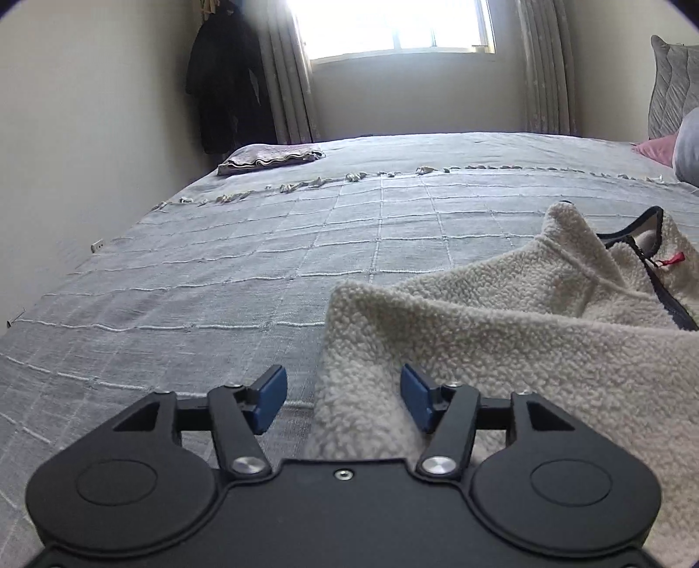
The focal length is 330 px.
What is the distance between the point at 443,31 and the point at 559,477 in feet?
8.33

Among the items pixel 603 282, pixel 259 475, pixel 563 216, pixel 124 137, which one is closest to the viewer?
pixel 259 475

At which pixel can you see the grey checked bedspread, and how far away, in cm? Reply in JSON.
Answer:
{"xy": [261, 261], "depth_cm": 33.4}

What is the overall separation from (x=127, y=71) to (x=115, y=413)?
1709 mm

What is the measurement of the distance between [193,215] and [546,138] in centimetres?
116.2

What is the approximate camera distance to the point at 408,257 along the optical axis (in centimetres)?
29.5

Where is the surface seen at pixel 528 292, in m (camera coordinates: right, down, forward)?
(0.128, -0.002, 0.197)

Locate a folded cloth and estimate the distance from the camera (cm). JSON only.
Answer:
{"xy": [271, 159], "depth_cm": 86.0}

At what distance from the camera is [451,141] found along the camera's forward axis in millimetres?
903

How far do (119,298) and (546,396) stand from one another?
402mm

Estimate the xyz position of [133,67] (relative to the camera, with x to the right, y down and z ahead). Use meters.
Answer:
(-1.047, -1.143, 1.065)

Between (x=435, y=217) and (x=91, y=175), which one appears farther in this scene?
(x=91, y=175)

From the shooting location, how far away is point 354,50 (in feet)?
5.78

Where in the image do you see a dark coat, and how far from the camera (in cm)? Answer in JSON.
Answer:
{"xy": [227, 83], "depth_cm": 152.0}

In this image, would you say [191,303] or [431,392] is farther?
[191,303]

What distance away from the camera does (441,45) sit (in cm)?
169.1

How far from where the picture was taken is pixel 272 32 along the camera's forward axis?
149.1 centimetres

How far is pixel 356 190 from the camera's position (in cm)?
52.0

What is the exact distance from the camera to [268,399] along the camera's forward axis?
4.36 inches

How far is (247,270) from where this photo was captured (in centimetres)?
32.2
